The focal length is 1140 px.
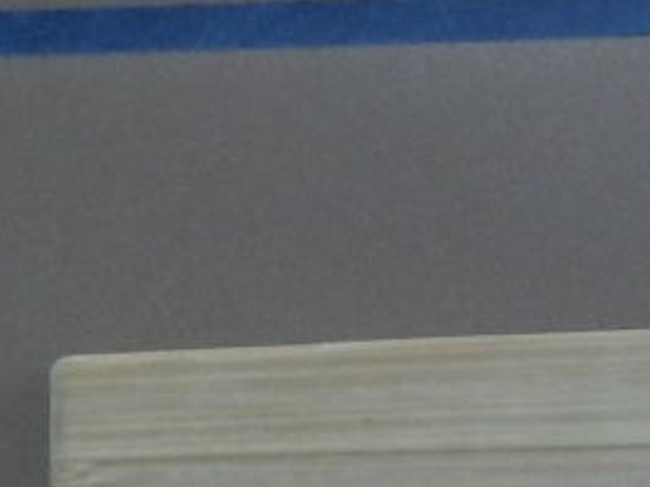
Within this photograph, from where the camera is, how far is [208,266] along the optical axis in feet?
0.742

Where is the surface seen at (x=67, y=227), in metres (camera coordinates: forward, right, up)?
(0.230, -0.052, 0.003)

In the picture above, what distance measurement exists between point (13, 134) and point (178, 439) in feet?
0.248

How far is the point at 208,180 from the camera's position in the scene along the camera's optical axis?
229mm

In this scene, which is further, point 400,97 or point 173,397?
point 400,97

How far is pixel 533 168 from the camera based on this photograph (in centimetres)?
22.4

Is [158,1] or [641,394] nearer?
[641,394]

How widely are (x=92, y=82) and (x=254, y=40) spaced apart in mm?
35

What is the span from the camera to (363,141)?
8.96 inches

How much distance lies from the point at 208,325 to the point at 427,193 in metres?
0.050

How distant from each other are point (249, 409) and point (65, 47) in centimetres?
8.8

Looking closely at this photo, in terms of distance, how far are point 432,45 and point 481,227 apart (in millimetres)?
38

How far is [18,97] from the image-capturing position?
23.5cm

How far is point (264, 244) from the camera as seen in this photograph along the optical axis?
0.226 metres

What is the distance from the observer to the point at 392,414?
0.661ft

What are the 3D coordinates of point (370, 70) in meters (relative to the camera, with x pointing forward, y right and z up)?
(0.230, 0.009, 0.035)

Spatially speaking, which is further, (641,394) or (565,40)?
(565,40)

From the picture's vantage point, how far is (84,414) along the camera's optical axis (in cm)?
20.7

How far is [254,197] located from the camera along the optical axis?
0.228 metres

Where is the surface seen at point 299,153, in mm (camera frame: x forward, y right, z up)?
(228, -5, 18)

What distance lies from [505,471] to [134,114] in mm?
103
